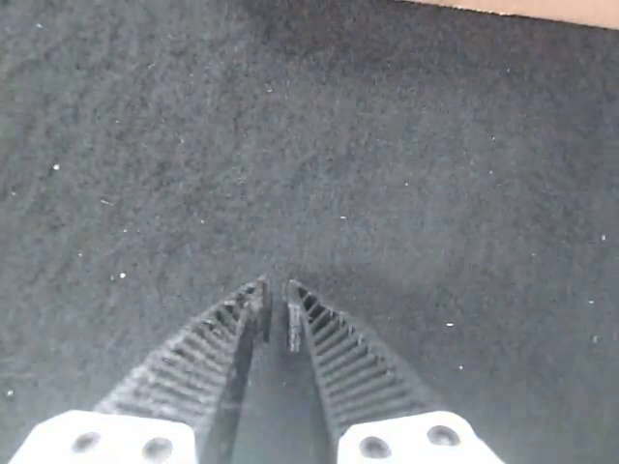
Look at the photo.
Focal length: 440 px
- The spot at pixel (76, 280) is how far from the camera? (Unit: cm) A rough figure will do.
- 15 cm or so.
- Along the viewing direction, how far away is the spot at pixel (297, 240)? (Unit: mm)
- I'd say 147 mm.
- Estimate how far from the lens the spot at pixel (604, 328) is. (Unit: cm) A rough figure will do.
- It's 15 cm away.
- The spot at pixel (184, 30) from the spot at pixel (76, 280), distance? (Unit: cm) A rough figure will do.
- Best guess: 9 cm.
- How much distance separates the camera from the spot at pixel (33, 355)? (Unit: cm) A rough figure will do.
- Roughly 14 cm.
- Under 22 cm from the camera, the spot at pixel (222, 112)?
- yes
